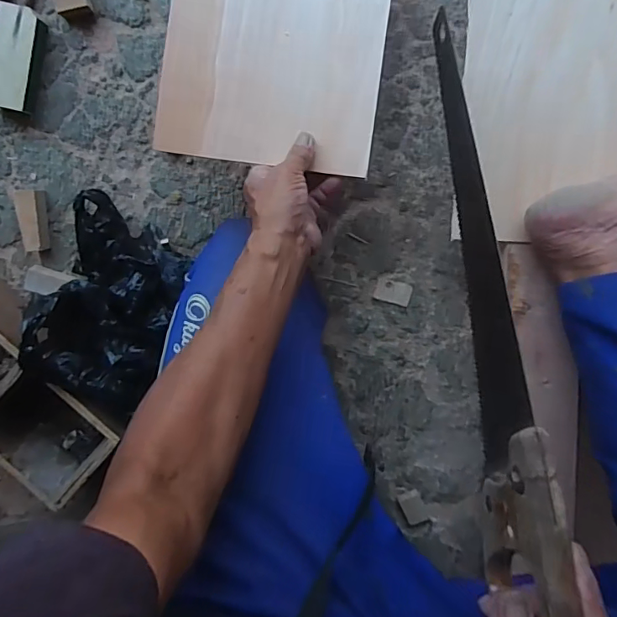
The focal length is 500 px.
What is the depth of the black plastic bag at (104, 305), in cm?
61.4
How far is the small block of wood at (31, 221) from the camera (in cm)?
65.3
